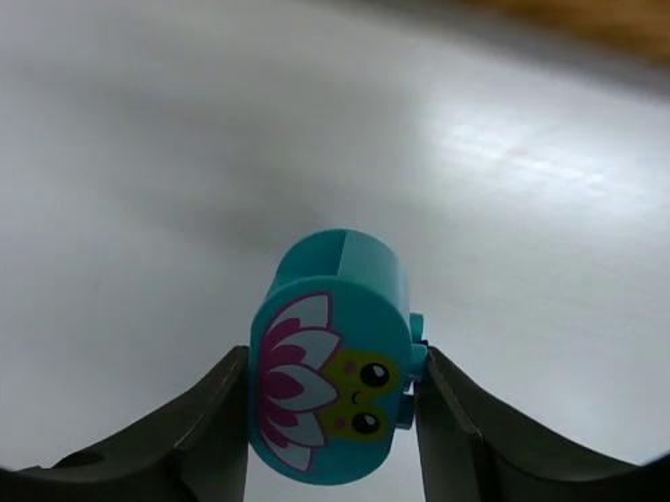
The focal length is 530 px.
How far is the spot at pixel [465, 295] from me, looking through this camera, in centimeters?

20.3cm.

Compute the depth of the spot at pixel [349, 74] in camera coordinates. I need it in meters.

0.190m.

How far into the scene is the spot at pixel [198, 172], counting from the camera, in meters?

0.202m.

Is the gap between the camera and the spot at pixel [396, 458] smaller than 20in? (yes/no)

Yes.

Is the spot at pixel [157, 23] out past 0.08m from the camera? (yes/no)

Yes.

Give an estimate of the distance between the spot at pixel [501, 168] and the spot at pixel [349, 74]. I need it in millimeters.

64mm.

